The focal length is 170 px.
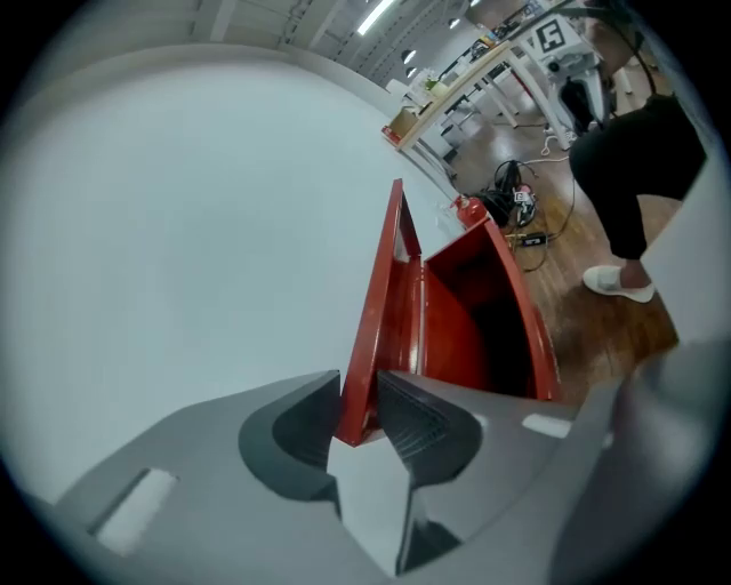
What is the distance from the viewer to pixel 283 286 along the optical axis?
0.246 metres

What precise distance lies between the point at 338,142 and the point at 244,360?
2.567 feet

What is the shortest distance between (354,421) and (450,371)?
26.1 cm

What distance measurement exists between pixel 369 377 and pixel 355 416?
27mm

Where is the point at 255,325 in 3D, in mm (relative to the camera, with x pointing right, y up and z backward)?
(-142, -43, -198)

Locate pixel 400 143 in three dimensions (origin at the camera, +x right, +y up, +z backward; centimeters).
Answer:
(22.0, 95.0, -88.9)

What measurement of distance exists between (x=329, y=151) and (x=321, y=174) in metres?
0.177

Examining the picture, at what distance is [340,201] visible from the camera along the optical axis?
0.411 m

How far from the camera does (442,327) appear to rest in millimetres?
324

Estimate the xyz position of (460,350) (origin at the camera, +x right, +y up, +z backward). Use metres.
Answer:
(0.206, -0.127, -0.337)

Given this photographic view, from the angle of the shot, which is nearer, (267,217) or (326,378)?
(326,378)

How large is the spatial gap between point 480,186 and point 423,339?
1933mm

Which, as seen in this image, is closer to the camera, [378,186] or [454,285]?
[454,285]

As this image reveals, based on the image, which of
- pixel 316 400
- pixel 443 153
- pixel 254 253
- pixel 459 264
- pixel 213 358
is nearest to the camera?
pixel 316 400

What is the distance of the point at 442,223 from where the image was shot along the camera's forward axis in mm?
786

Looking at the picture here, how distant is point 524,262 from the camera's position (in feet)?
2.024

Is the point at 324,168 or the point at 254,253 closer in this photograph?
the point at 254,253

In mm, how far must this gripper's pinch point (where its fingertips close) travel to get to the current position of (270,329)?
164

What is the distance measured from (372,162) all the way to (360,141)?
0.622ft

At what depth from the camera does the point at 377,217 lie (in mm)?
471

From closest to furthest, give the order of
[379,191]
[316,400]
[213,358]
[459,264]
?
1. [316,400]
2. [213,358]
3. [459,264]
4. [379,191]

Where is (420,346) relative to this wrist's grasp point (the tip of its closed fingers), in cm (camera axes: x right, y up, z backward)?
(8.2, -3.6, -15.8)

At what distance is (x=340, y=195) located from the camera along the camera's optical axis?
42.2 cm

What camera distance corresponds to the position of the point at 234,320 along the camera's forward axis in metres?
0.185

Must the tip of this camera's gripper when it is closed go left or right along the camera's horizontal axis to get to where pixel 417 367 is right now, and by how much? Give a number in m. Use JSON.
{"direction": "right", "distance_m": 0.071}

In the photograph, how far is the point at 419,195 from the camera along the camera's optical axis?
762 mm

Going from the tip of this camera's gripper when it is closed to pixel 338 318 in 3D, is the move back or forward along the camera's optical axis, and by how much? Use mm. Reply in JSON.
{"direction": "forward", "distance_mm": 164}
